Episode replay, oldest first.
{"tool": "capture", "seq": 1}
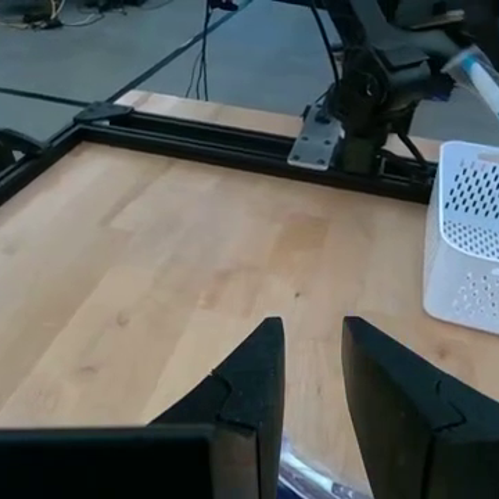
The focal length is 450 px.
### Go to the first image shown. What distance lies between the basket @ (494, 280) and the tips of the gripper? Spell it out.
Twenty-eight centimetres.

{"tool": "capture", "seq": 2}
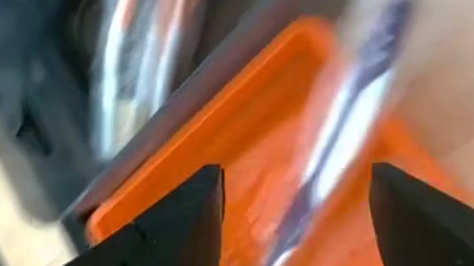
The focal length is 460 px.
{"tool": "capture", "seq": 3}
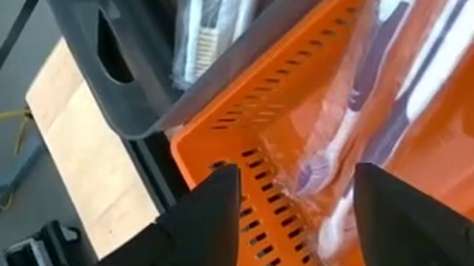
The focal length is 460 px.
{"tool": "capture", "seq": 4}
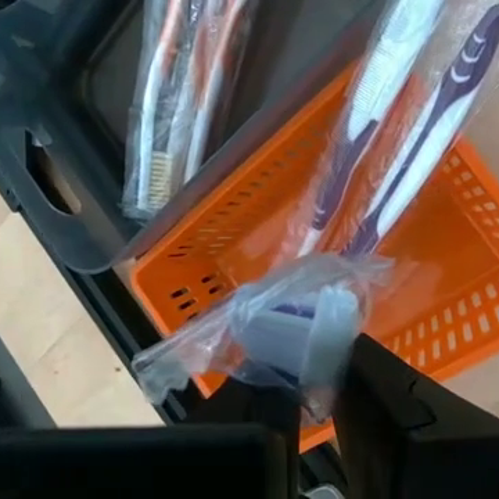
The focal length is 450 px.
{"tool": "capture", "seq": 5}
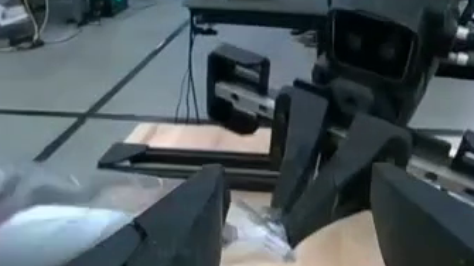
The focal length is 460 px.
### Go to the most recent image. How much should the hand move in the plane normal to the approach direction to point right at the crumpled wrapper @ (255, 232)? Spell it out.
Left by one centimetre, then down by six centimetres.

